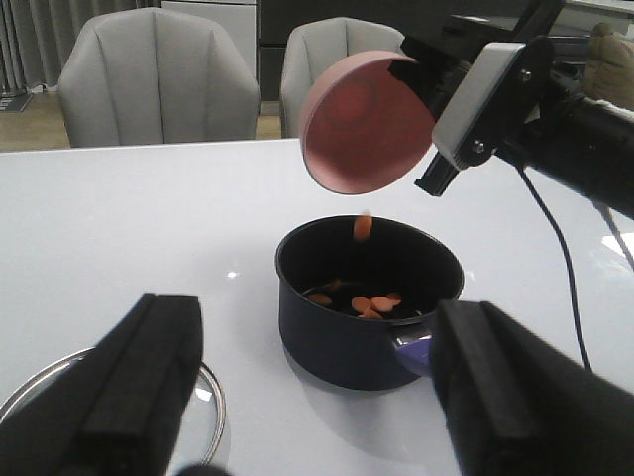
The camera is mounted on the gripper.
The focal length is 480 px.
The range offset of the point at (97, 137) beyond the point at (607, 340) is 68 centimeters.
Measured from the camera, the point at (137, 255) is 58 centimeters away.
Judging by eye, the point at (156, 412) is 8 centimeters from the camera.
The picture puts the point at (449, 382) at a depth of 9 centimeters.
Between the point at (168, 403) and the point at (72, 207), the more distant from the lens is the point at (72, 207).
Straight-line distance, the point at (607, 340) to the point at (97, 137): 112 centimeters.
